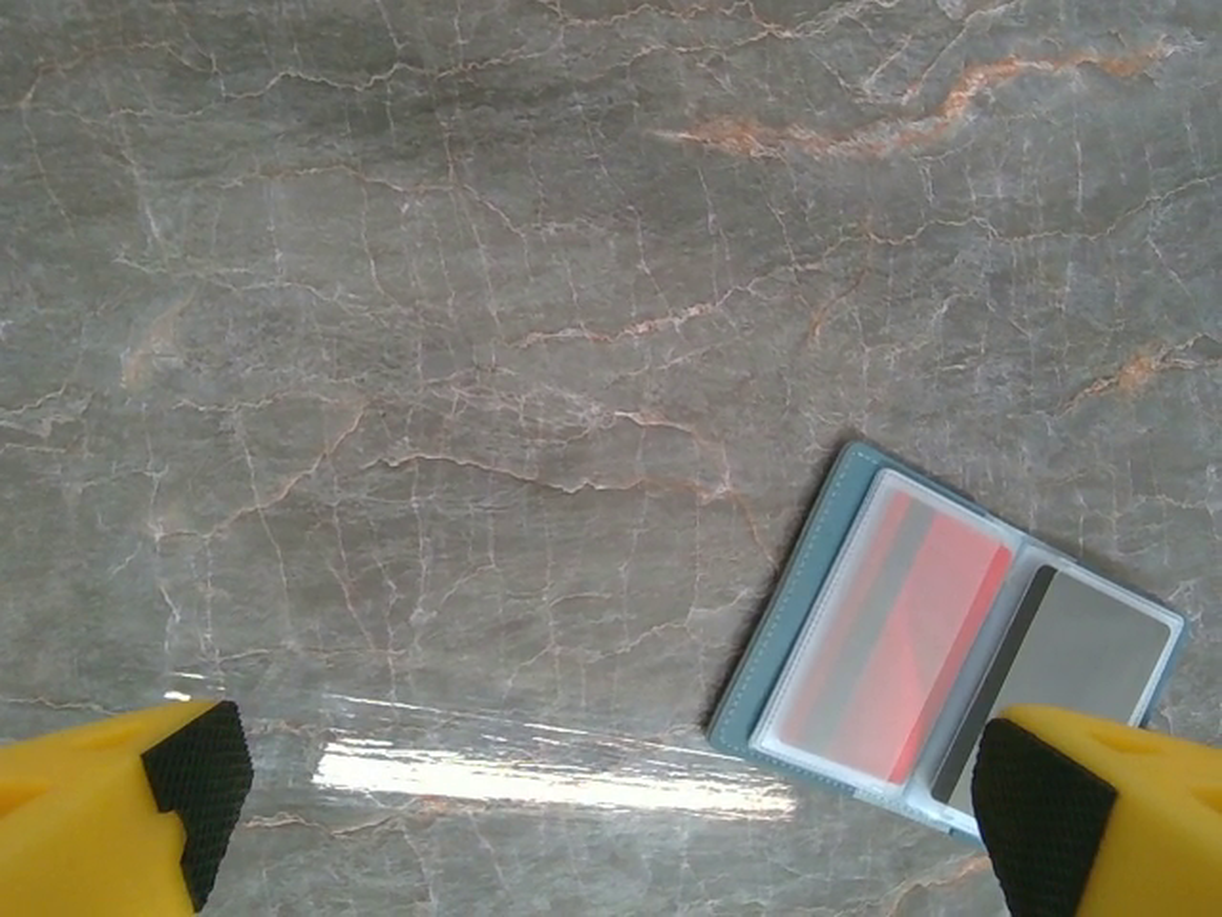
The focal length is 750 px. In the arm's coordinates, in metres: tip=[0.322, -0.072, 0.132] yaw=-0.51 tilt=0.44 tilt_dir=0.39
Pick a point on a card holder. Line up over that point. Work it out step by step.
Card holder: at (783, 621)
Spot straight below the gripper: (492, 539)
Offset right in the picture ~ 0.088 m
Offset up in the picture ~ -0.032 m
Picture right, in the arm's axes = (cos(yaw), sin(yaw)) = (cos(-0.51), sin(-0.51)) = (0.873, -0.488)
Picture up, in the arm's axes = (-sin(yaw), cos(yaw)) = (0.488, 0.873)
Move = offset right * picture right + offset up * picture up = 0.088 * (0.873, -0.488) + (-0.032) * (0.488, 0.873) = (0.061, -0.071) m
Target = tip + move = (0.322, -0.072) + (0.061, -0.071) = (0.383, -0.143) m
Distance to move = sqrt(0.061**2 + (-0.071)**2) = 0.094 m
Lined up already (within 0.02 m)? 0.094 >= 0.02, so no
